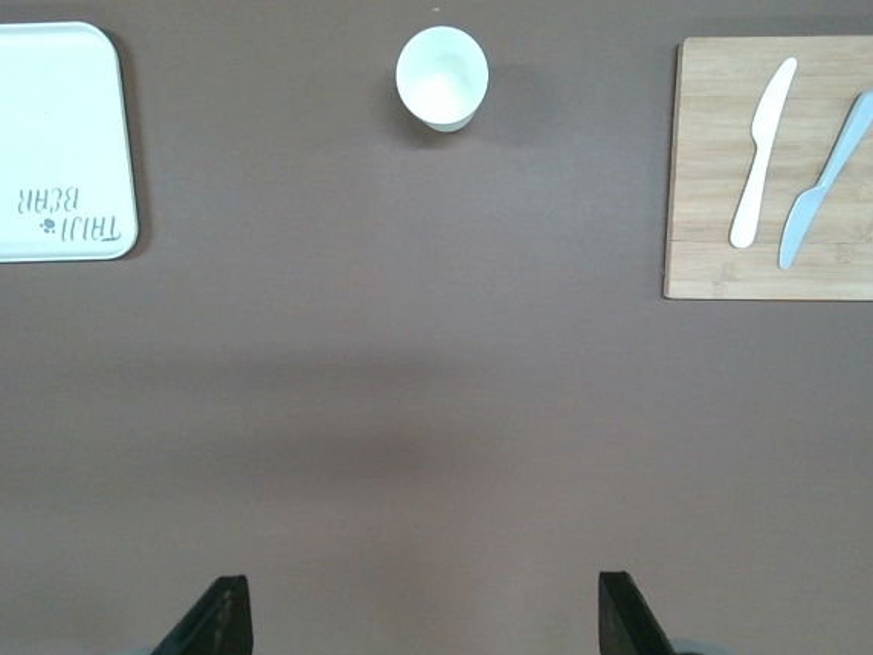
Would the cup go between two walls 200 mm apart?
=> Yes.
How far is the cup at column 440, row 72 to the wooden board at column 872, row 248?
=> 442 mm.
